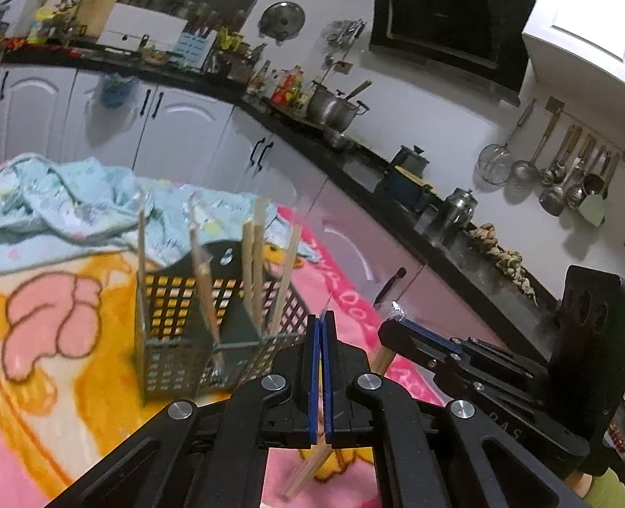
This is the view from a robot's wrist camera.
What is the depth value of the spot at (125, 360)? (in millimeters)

About 267 millimeters from the camera.

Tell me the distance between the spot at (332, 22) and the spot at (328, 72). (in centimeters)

It comes to 46.7 centimeters.

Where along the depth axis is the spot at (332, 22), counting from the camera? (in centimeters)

It's about 160.4 centimeters away.

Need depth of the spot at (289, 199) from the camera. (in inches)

About 38.2 inches.

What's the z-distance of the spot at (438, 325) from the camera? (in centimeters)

Maybe 58.3 centimeters.

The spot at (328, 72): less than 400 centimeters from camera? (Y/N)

Y.

